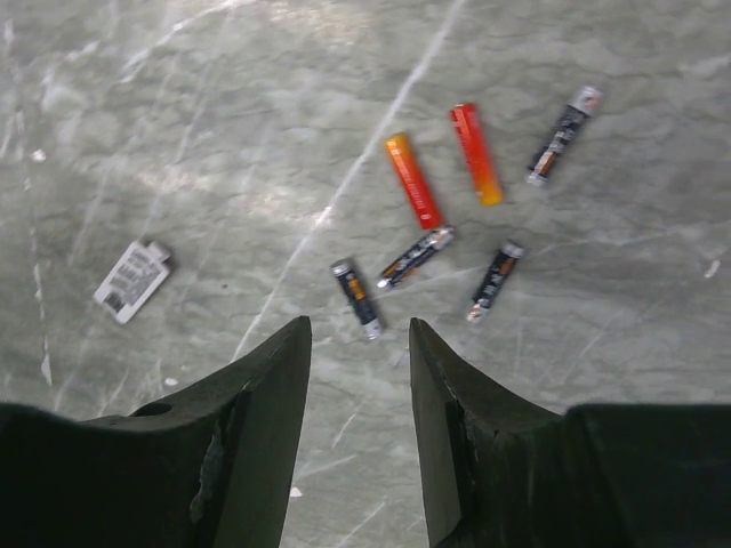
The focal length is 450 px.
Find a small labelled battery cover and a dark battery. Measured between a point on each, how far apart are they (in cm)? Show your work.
Small labelled battery cover: pixel (141, 271), depth ≈ 23.7 cm
Dark battery: pixel (344, 268), depth ≈ 21.7 cm
Offset across the image ≈ 10.9 cm
Depth offset = 23.7 - 21.7 = 2.0 cm
Distance = √(offset across the image² + depth offset²) = √(10.9² + 2.0²) = 11.1 cm
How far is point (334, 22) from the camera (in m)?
0.184
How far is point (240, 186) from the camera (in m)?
0.218
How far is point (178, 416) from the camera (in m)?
0.069
